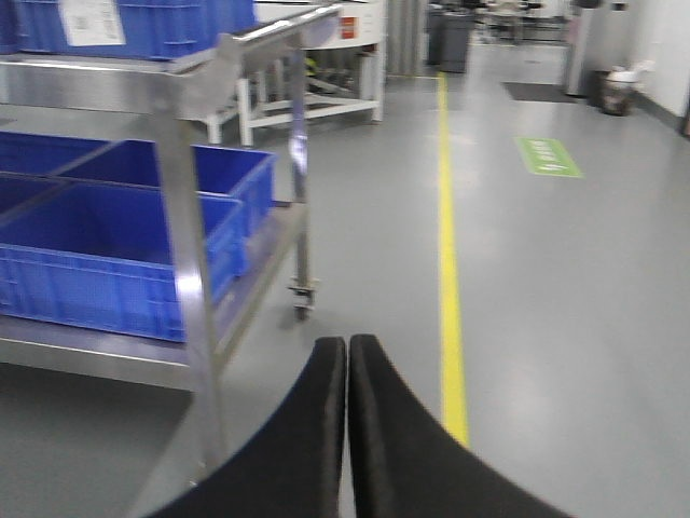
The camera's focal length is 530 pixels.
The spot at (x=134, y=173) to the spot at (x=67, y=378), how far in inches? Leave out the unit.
23.3

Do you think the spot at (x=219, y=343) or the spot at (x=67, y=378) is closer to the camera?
spot at (x=219, y=343)

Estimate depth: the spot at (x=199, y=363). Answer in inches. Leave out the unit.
36.3

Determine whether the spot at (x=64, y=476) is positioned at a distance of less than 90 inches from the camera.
yes

